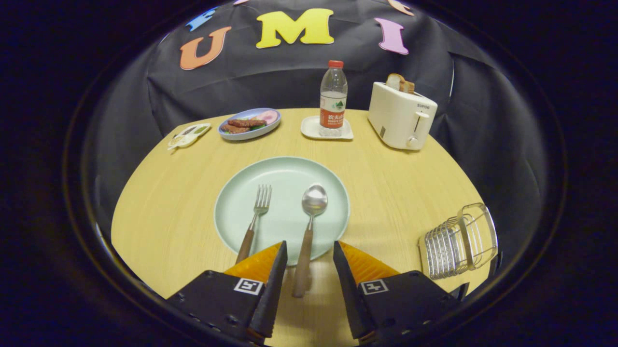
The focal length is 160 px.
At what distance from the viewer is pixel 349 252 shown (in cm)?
11.6

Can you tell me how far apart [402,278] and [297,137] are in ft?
1.342

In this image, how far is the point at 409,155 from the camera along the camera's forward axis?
0.345m

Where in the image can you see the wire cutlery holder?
(461,241)

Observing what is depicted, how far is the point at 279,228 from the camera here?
0.211 metres

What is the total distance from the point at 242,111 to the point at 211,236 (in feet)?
2.266

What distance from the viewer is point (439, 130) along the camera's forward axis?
0.658 meters

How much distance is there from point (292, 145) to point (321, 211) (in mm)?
220

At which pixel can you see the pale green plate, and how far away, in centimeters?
(285, 168), 29.3 centimeters

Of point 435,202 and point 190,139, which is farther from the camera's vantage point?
point 190,139

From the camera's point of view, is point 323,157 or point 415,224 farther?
point 323,157

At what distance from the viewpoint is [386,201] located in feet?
0.823

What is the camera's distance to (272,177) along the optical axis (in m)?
0.281

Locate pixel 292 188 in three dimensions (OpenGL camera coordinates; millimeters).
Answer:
(-35, -23, -265)

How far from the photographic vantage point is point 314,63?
497 mm

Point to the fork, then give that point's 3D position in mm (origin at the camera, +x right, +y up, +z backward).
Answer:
[256,219], at (-81, -69, -203)

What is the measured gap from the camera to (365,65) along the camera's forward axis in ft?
1.615

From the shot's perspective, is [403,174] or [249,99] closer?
[403,174]

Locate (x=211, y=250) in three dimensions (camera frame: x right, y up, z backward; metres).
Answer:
(-0.157, -0.129, -0.173)

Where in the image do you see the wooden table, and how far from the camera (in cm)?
(396, 183), 28.0 cm

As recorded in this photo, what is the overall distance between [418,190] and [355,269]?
25.8cm
